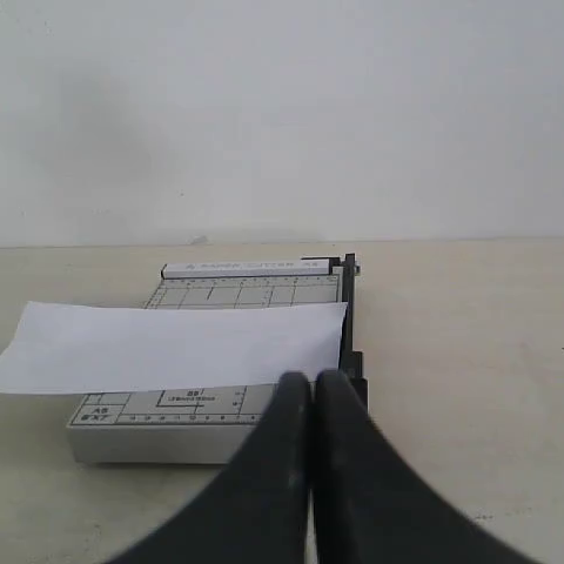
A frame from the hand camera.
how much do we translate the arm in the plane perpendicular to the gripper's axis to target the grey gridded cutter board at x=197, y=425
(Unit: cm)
That's 7.2 centimetres left and 15.7 centimetres down.

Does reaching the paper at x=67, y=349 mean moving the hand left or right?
Easy: left.

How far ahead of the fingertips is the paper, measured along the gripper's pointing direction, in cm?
29.4 centimetres in the pointing direction.

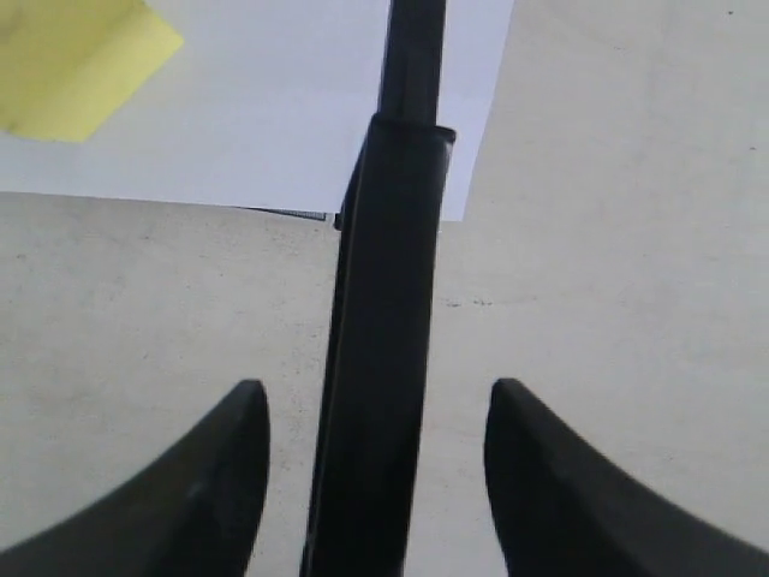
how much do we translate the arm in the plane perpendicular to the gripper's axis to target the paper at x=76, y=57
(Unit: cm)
That's 9.4 centimetres left and 6.7 centimetres up.

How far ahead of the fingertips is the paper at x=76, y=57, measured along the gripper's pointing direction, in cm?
9.6 centimetres in the pointing direction.

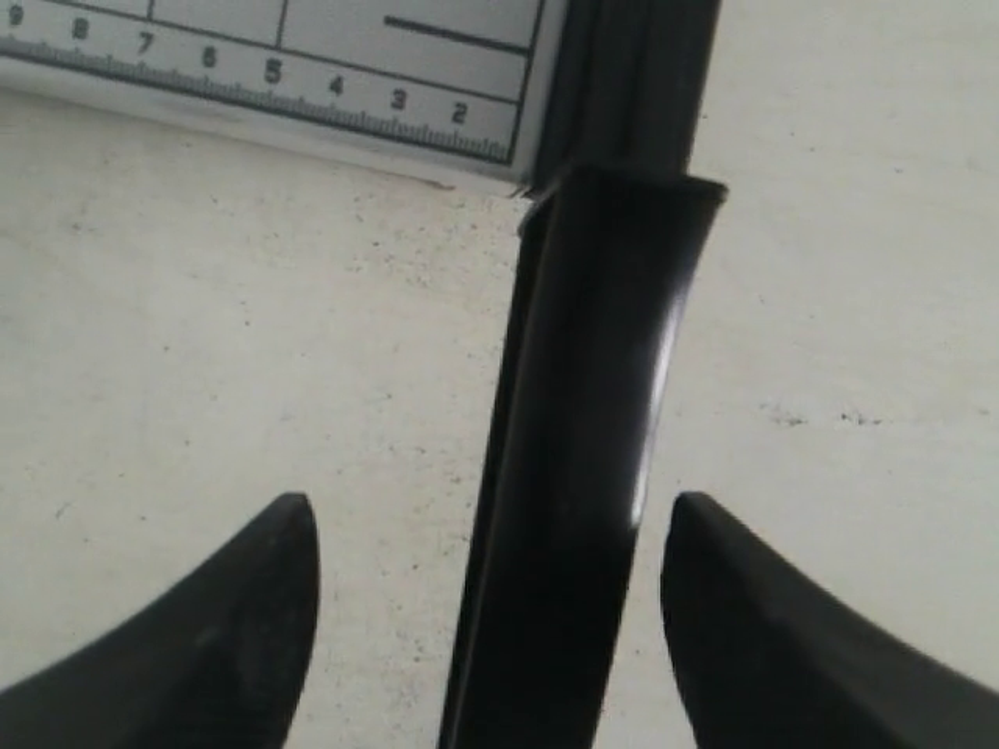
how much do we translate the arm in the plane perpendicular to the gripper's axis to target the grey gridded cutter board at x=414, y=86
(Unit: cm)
That's 1.2 centimetres left and 6.7 centimetres up.

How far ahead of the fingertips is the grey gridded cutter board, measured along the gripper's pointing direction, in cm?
2.8 centimetres in the pointing direction.

